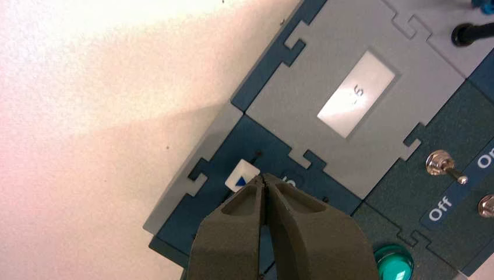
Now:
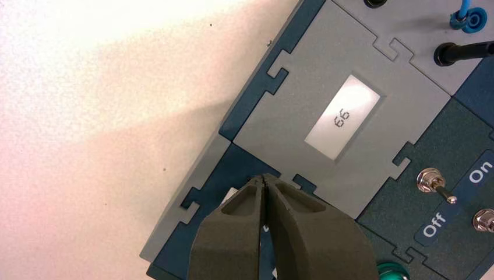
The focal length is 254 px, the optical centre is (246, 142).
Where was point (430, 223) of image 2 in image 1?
[436, 206]
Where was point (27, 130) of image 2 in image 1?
[26, 101]
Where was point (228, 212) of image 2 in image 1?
on the gripper
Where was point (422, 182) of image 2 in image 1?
[431, 165]
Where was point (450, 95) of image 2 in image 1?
[464, 77]
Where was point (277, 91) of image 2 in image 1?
[293, 62]
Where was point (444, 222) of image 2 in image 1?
[450, 206]
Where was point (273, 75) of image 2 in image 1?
[290, 46]
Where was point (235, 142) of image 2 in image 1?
[247, 113]
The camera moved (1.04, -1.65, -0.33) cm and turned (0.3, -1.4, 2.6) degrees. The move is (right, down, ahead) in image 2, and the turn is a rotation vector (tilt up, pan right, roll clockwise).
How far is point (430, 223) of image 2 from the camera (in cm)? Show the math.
Match in image 1: (436, 206)
Lens distortion: small
Without the rotation = (436, 206) rotated by (-0.3, 1.4, -2.6) degrees = (449, 200)
Disparity in y = 200 - 223 = -23 px
Pixels from centre = 200 - 142 = 58 px
Depth = (focal length * move down - pixels from centre * move ahead) / disparity = (254 * (-1.65) - 58 * (-0.33)) / (-23) = (-419.1 - (-19.14)) / (-23) = -399.96 / (-23) = 17.4 cm
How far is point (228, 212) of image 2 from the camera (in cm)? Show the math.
Match in image 1: it moves with the camera, so can't triangulate
Depth: about 9.1 cm
